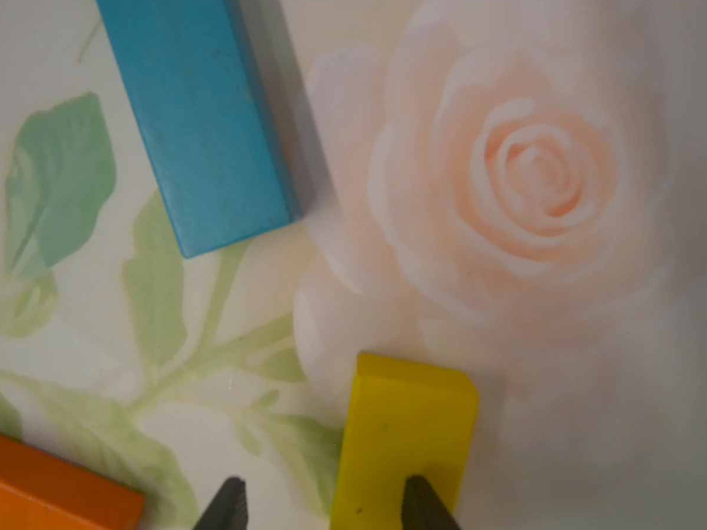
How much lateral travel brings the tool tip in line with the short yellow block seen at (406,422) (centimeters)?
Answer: 1.9 centimeters to the right.
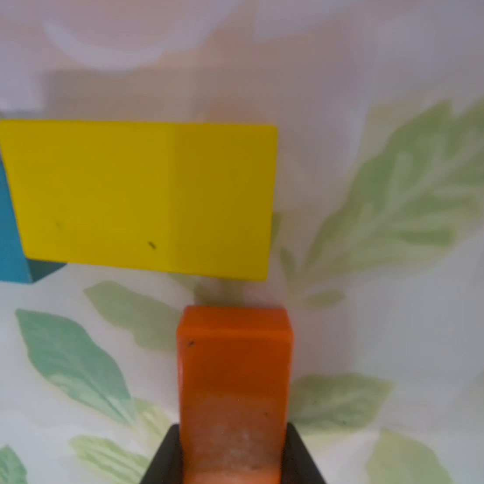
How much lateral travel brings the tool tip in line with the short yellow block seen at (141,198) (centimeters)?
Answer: 2.0 centimeters to the left.
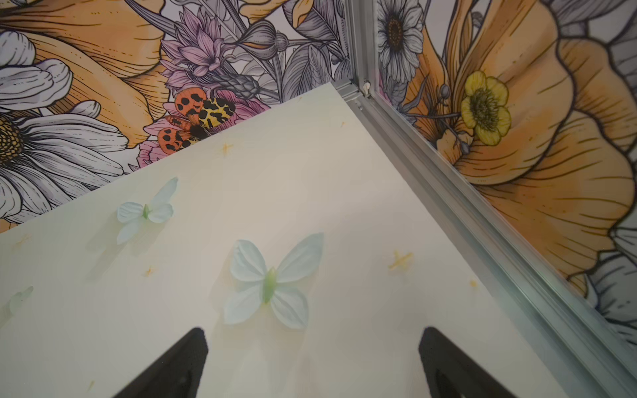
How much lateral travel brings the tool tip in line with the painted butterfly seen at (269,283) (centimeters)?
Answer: 4.6 centimeters to the left.
